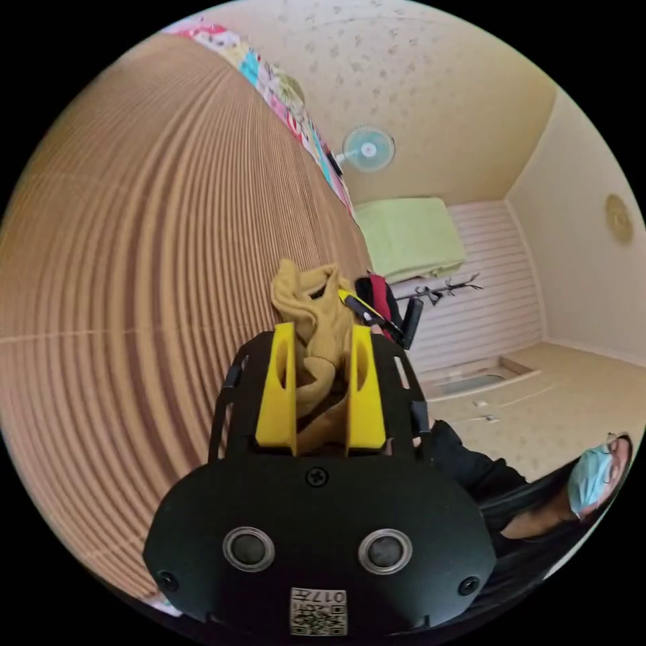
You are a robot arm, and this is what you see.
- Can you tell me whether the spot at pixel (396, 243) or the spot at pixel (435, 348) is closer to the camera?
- the spot at pixel (396, 243)
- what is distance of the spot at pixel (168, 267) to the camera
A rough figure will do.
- 11 cm
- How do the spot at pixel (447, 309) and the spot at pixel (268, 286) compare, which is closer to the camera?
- the spot at pixel (268, 286)
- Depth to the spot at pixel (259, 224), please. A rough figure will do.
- 24 cm
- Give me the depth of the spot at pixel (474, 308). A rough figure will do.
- 229 cm
